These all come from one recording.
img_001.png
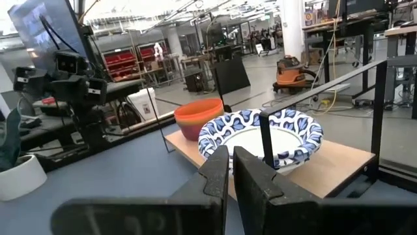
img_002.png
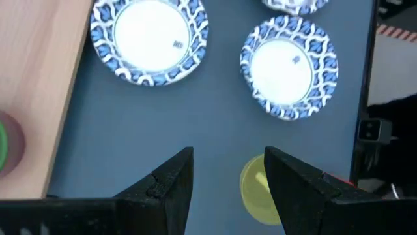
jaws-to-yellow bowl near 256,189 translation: right by 7.5 cm / down by 20.3 cm / forward by 23.1 cm
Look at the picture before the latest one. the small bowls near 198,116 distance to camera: 48.6 cm
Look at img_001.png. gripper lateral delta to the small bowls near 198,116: left by 3.9 cm
